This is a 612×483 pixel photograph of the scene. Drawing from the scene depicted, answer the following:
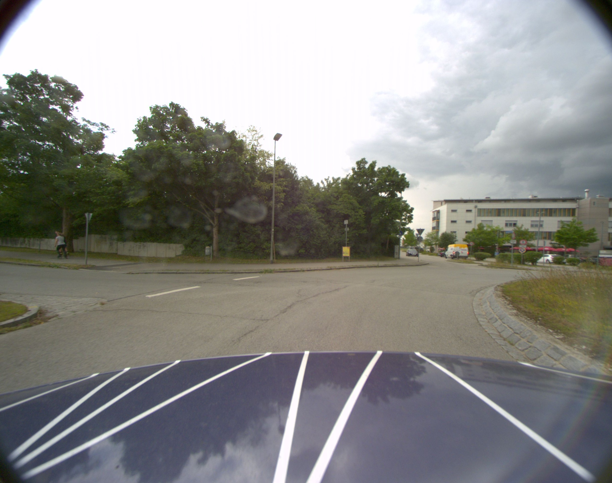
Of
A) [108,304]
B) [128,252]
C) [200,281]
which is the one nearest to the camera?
[108,304]

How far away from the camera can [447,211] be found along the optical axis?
56705 mm

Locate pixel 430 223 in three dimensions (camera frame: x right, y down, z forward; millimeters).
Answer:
(39298, -6432, 68399)

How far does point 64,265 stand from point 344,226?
63.2ft

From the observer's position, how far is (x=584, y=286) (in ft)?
20.4

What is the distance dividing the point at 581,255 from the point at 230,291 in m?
77.6

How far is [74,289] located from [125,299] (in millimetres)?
2532

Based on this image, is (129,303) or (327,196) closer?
(129,303)

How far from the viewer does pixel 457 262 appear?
83.8 ft

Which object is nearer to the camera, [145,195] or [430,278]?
[430,278]

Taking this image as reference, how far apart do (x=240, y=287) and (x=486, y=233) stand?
55309mm

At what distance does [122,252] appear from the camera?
720 inches

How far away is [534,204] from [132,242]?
78.9 m

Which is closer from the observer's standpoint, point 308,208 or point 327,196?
point 308,208

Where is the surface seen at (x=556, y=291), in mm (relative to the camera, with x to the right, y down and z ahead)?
(6422, 1219, 5528)

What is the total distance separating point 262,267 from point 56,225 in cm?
2285

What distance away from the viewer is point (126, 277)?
9.36 meters

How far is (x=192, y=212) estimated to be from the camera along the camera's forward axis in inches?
639

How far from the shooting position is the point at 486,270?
1650 centimetres

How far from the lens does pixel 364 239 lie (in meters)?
22.0

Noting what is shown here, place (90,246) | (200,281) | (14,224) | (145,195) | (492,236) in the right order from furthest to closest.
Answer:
1. (492,236)
2. (14,224)
3. (90,246)
4. (145,195)
5. (200,281)

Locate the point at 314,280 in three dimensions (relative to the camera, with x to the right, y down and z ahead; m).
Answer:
(0.34, 1.61, 9.43)

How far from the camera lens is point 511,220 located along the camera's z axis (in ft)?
176
